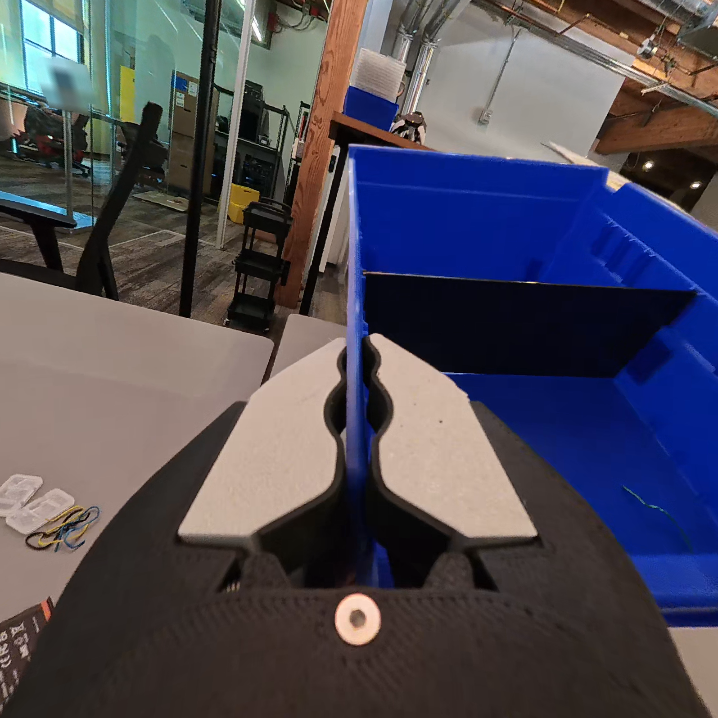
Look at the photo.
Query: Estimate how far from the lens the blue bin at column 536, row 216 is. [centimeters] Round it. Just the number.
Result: 31
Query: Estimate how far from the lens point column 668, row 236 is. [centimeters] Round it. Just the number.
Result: 23
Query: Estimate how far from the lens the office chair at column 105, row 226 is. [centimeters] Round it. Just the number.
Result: 78
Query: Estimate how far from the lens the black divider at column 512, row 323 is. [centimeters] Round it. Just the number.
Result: 22
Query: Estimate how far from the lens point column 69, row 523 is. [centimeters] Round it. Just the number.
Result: 27
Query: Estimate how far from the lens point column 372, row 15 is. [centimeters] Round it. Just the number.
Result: 319
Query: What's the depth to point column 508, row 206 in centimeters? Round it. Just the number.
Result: 30
